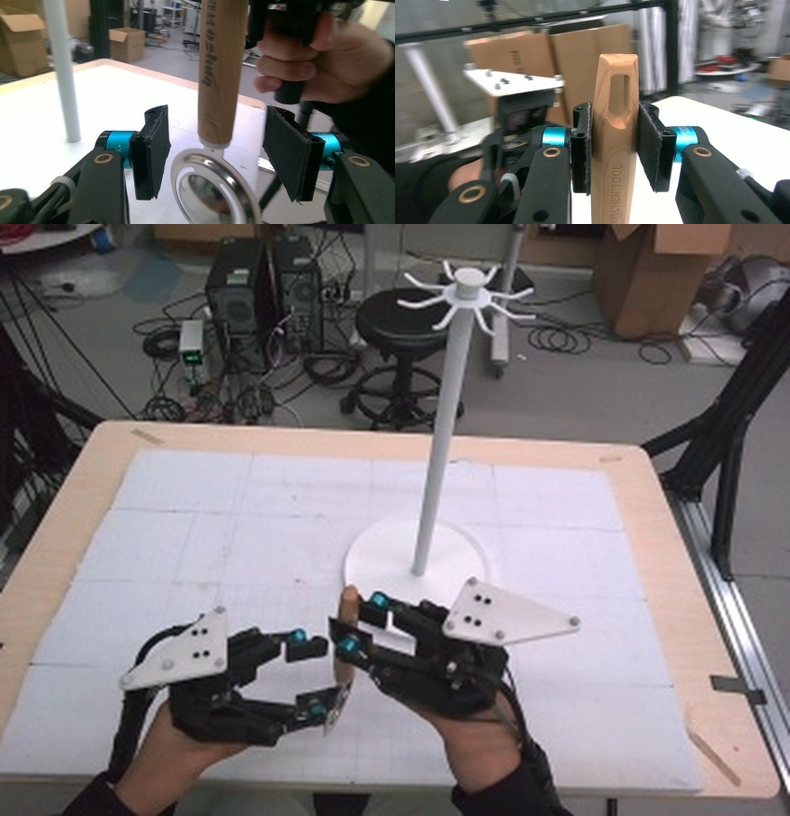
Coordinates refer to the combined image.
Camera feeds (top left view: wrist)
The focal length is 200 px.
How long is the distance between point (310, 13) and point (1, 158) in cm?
36.3

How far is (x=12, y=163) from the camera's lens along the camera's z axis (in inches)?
9.89

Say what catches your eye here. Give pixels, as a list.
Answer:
- shiny round metal ring (212, 189)

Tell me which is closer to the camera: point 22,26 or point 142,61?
point 22,26

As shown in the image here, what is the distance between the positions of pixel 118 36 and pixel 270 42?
2.581 m

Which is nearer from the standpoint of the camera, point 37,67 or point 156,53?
point 37,67

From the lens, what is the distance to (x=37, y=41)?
1832 mm

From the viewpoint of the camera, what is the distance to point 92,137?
317 millimetres

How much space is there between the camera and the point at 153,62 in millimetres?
2680

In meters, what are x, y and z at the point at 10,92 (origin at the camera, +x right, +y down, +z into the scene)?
(-0.384, -0.039, 0.412)

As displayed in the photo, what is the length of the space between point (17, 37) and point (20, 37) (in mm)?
26

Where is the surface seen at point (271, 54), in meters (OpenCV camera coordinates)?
(0.059, -0.046, 0.162)

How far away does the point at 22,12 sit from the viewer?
1794mm

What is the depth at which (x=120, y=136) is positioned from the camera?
8.2 cm

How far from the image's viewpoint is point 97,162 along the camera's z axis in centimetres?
6.3

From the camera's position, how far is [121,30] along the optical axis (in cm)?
252.1

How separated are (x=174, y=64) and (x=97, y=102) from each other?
242.6 cm

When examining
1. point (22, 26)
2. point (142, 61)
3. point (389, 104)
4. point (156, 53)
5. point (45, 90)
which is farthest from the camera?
point (156, 53)
